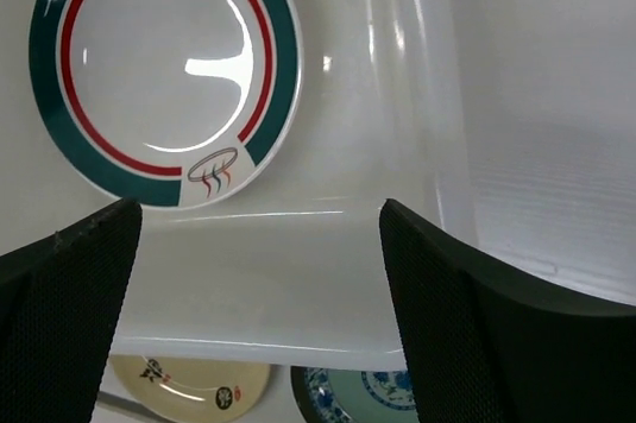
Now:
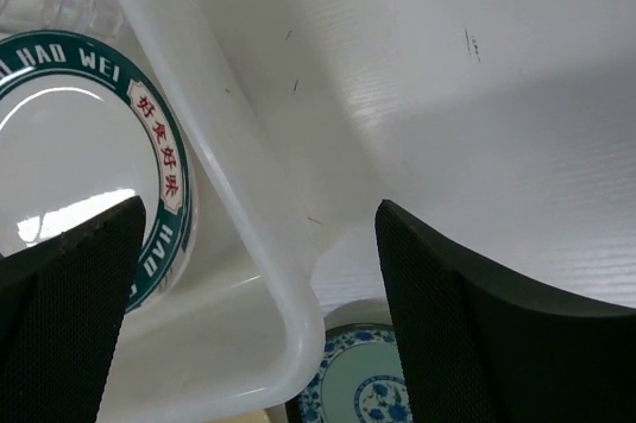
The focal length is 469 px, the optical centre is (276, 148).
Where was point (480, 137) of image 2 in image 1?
[618, 153]
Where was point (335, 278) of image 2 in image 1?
hidden
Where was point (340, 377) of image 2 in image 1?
hidden
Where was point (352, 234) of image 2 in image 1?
[435, 203]
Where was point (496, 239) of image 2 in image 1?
[582, 255]
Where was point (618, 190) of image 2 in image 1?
out of view
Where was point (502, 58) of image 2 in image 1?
out of view
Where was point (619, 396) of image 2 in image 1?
on the gripper
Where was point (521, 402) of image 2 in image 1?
on the gripper
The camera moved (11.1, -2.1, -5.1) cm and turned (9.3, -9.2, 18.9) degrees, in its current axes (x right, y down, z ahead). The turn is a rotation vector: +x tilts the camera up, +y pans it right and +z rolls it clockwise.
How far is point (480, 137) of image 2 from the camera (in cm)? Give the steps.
In image 1: (618, 153)
Lens distortion: small
With the camera's turn undone = (618, 153) rotated by (-9.3, 9.2, -18.9) degrees = (739, 94)
Disparity in x = 739 - 480 = 259 px
Pixels from centre = 739 - 276 = 463 px
Depth = (focal length * move right - pixels from centre * move ahead) / disparity = (469 * 11.1 - 463 * (-5.1)) / 259 = (5205.9 - (-2361.3)) / 259 = 7567.2 / 259 = 29.2 cm
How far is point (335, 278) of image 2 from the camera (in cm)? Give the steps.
In image 1: hidden, so can't triangulate
Estimated depth ~ 33.9 cm
